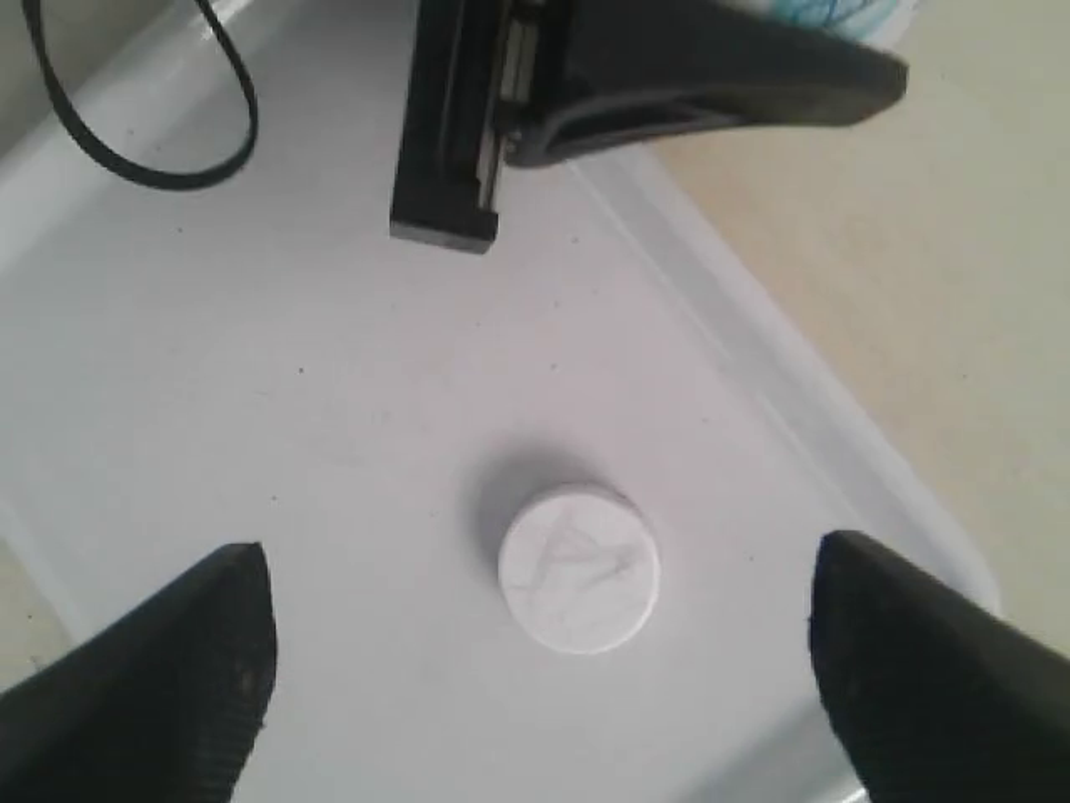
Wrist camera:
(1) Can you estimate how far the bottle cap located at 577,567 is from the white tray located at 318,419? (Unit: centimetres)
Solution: 7.9 centimetres
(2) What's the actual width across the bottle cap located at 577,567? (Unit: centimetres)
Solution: 3.9 centimetres
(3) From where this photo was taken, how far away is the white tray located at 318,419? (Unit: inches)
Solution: 8.6 inches
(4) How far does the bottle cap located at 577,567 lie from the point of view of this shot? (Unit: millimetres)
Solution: 203 millimetres
